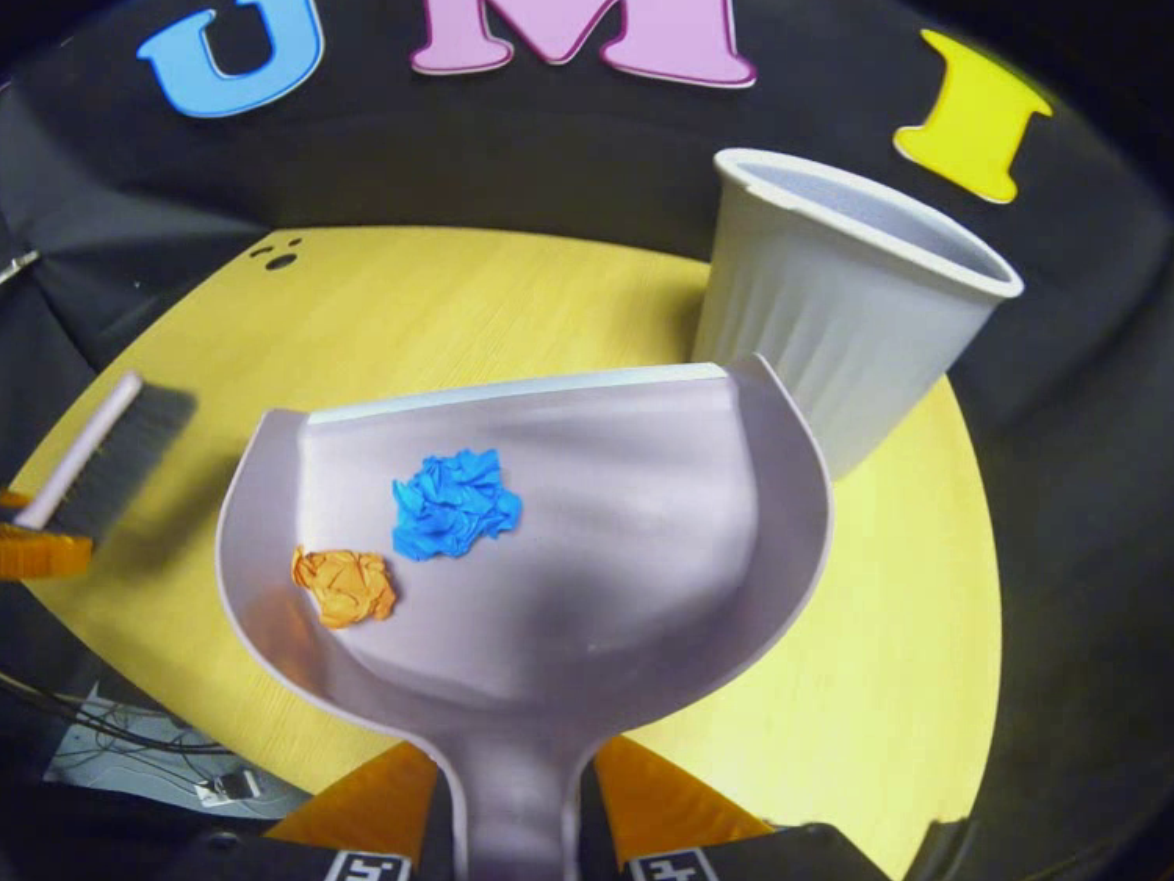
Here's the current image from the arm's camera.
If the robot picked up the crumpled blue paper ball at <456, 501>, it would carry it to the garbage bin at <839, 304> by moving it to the right in the frame.
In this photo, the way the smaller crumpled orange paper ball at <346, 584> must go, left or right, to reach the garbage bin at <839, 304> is right.
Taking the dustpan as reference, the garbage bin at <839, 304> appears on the right side in the photo.
